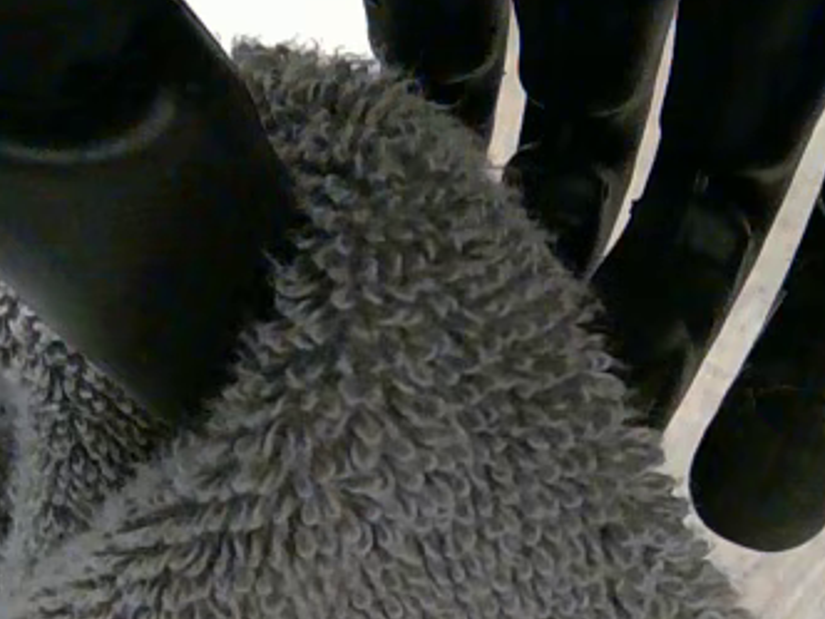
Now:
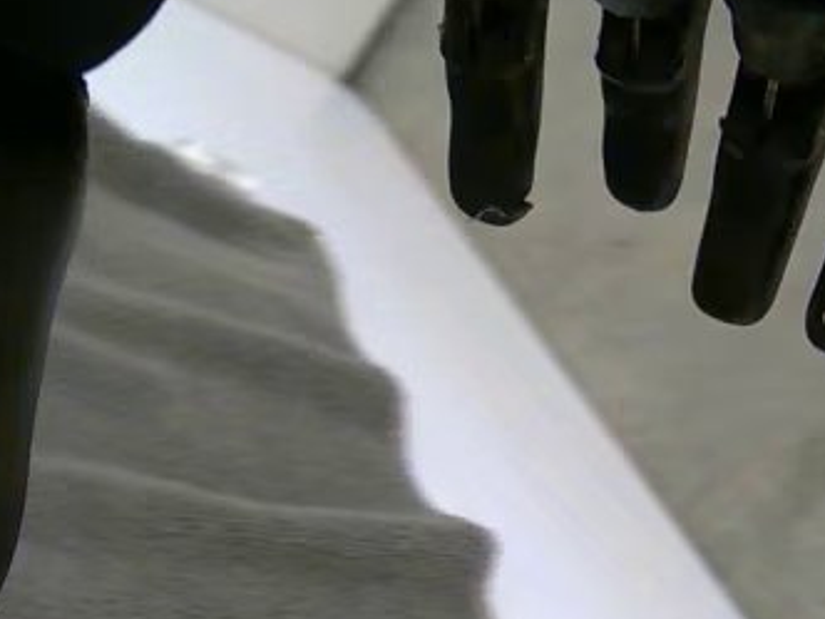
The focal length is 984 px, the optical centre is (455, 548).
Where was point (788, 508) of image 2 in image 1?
out of view
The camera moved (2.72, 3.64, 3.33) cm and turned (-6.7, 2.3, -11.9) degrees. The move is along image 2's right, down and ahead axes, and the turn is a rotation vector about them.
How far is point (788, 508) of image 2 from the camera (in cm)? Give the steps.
In image 1: out of view, so can't triangulate
Depth by eye ≈ 68.3 cm
